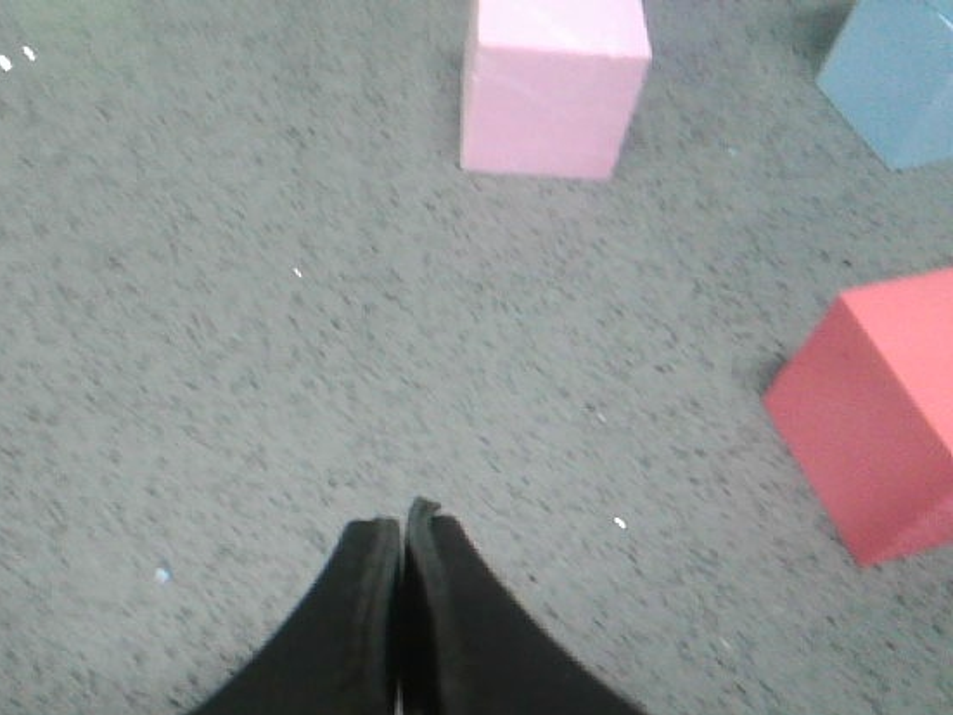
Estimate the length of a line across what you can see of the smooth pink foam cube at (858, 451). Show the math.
Physical size ≈ 8.4 cm
Edge pixels: (858, 288), (858, 561)
Apparent size = 561 - 288 = 273 px
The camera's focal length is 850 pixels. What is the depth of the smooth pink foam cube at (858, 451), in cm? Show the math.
Depth = focal length · physical size / apparent size = 850 · 8.4 / 273 = 26.2 cm
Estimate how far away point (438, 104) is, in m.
0.378
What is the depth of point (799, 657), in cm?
24.7
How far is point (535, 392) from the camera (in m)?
0.295
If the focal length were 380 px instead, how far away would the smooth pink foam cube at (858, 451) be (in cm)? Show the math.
Depth = focal length · physical size / apparent size = 380 · 8.4 / 273 = 11.7 cm
